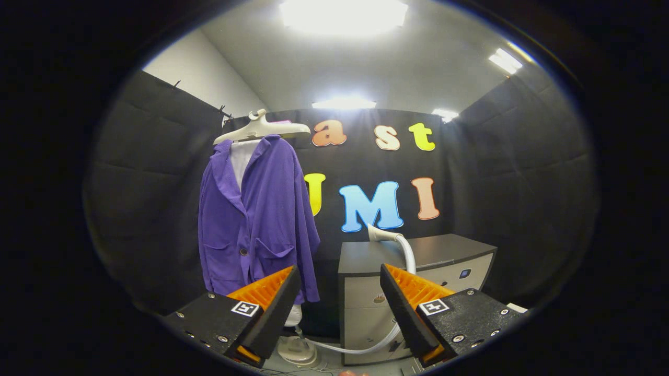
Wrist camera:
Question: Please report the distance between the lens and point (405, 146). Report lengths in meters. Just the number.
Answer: 1.067

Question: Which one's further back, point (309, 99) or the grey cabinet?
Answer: point (309, 99)

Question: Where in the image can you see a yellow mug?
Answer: Not in the image.

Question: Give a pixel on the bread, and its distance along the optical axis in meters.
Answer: No bread visible.

